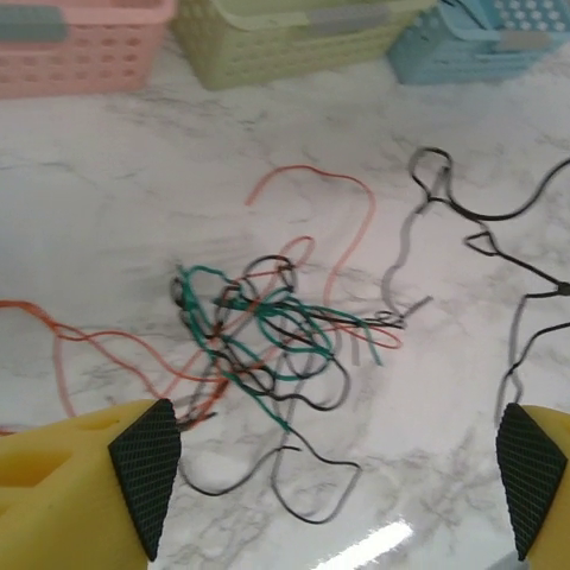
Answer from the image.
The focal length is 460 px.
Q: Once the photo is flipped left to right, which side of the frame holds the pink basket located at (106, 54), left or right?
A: right
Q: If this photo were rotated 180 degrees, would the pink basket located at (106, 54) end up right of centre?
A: yes
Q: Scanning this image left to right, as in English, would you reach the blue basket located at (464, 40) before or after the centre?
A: after
